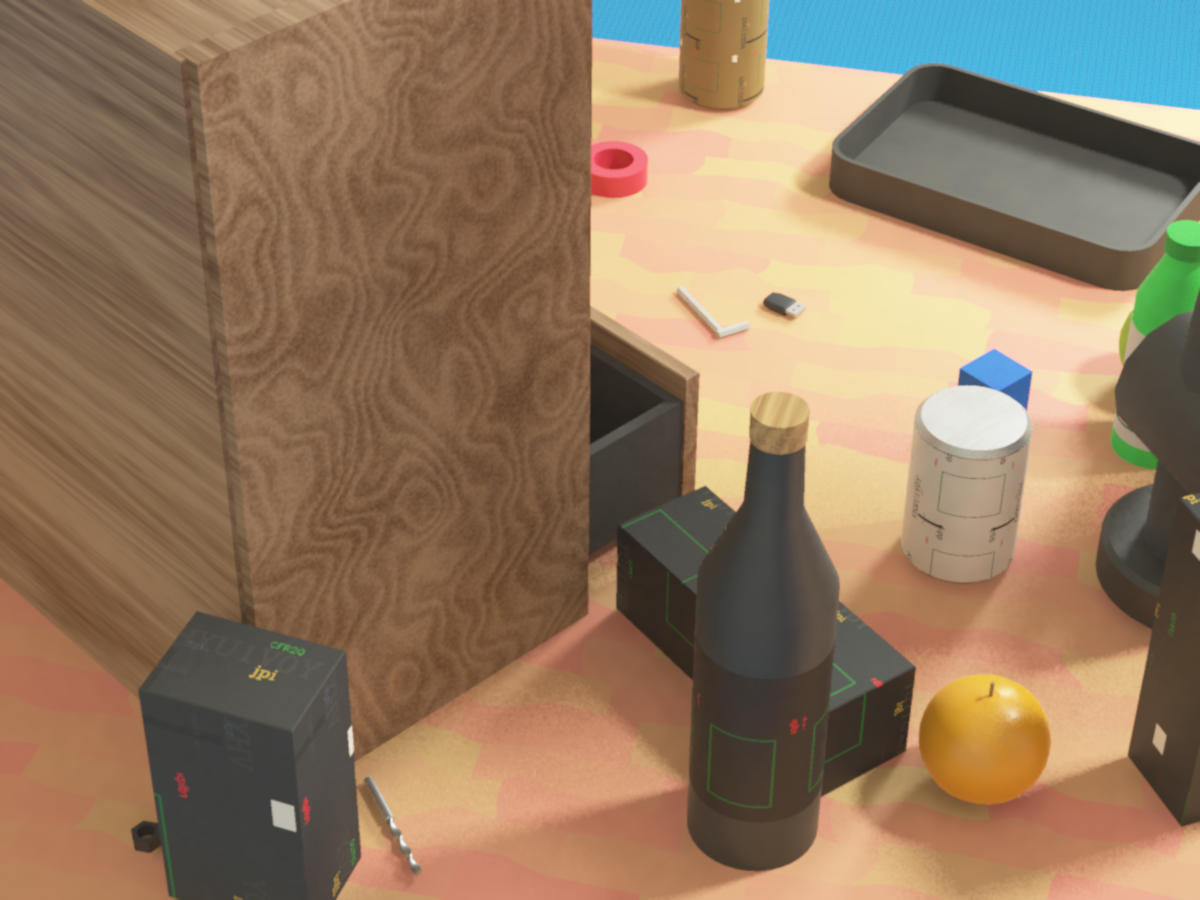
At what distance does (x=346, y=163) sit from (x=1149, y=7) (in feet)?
9.252

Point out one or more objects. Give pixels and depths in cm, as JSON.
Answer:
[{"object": "plug", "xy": [783, 304], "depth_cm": 183.4}]

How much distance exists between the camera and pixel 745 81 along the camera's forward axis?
2047mm

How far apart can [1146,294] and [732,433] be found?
0.296 metres

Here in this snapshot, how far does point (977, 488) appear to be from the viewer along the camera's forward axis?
5.086ft

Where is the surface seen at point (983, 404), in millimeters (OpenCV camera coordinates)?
(242, -29, 1573)

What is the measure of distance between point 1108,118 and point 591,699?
2.475 feet

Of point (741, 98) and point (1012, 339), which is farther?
point (741, 98)

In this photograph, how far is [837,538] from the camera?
1639mm

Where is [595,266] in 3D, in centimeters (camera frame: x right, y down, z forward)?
(-0.3, -13.9, 188.5)

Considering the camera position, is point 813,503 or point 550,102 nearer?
point 550,102

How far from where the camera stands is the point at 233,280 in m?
1.218

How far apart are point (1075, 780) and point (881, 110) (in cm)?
72.2

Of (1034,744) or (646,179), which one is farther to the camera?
(646,179)

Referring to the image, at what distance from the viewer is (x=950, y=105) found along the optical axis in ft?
6.788

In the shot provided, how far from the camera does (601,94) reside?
6.838ft

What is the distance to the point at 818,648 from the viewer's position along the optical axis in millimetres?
1318

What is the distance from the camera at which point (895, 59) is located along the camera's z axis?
3.696m
